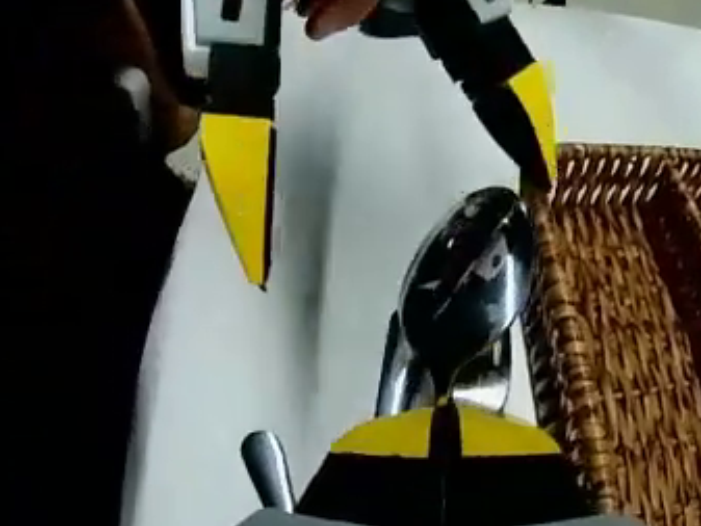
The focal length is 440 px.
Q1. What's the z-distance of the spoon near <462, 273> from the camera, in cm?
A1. 12.2 centimeters.

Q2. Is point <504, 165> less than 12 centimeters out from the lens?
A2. No.

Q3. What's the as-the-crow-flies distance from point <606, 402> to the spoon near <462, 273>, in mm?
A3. 92 millimeters.

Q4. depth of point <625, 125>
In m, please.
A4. 0.242 meters.

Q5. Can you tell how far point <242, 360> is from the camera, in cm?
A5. 19.4 centimeters.

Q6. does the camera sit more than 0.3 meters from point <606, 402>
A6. No.

